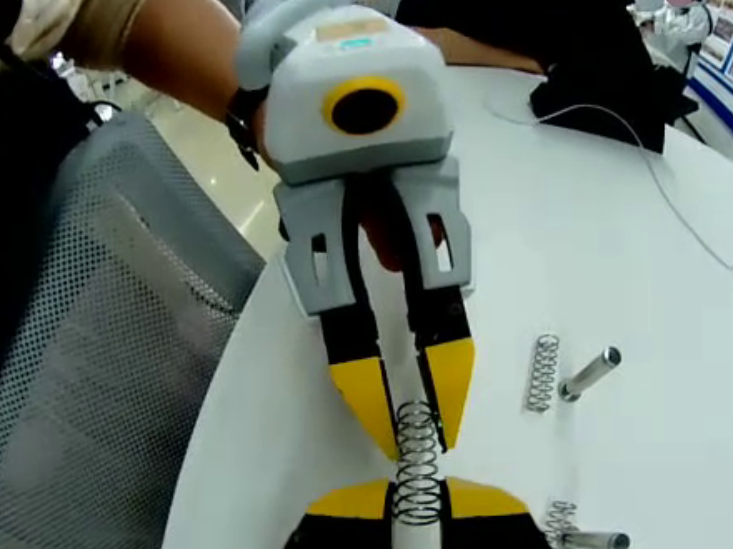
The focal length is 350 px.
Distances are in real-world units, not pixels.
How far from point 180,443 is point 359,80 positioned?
273mm

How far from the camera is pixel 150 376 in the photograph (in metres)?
0.211

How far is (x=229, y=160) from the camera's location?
1.790 metres

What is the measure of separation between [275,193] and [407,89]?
76 millimetres

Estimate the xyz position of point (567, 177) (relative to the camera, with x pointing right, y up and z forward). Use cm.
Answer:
(21.4, 11.3, 33.0)

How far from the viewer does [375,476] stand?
6.85 inches

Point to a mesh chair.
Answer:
(97, 355)

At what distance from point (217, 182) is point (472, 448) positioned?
1806 mm

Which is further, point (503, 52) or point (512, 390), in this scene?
point (503, 52)

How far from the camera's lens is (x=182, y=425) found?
0.765ft

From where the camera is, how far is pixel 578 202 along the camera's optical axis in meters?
0.305

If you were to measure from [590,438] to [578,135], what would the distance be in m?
0.398

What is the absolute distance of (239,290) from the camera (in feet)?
0.893

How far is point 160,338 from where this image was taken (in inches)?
8.77

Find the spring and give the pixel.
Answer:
[415,464]

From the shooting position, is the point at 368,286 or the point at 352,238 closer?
the point at 352,238

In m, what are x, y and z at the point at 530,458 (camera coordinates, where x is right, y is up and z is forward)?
(0.095, -0.109, 0.171)

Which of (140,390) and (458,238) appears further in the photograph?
(140,390)

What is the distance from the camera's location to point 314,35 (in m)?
0.100
